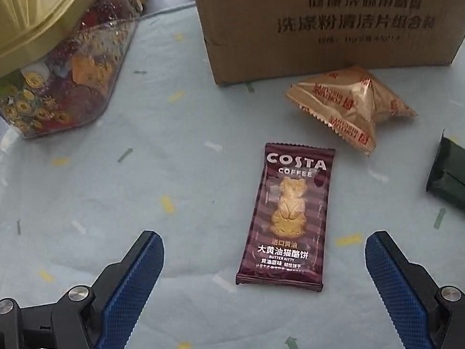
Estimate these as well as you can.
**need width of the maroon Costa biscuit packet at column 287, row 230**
4.1 cm

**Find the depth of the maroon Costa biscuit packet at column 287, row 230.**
15.6 cm

